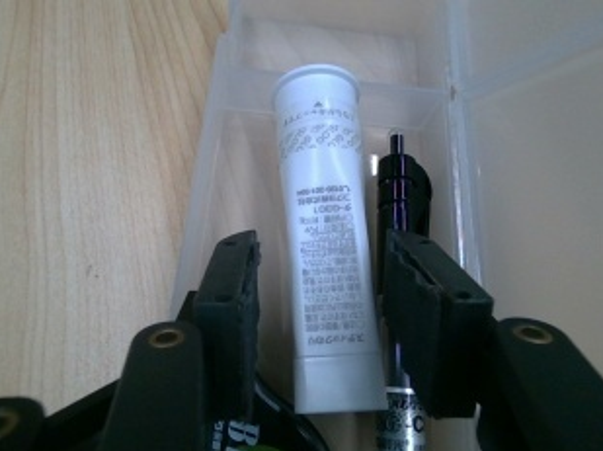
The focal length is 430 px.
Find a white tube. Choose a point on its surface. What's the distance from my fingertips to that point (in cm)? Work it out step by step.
Where the fingertips would meet: pixel (319, 258), depth ≈ 11.2 cm
White tube: pixel (340, 375), depth ≈ 9.2 cm
Ahead = object depth - fingertip depth = 9.2 - 11.2 = -2.0 cm
Right of the fingertips ≈ 0.3 cm
Down from the fingertips ≈ 2.4 cm
Distance = sqrt(ahead^2 + right^2 + down^2) = sqrt((-2.0)^2 + 0.3^2 + 2.4^2) = 3.1 cm
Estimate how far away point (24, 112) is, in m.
0.136
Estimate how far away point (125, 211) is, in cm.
12.7
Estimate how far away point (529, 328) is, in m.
0.067
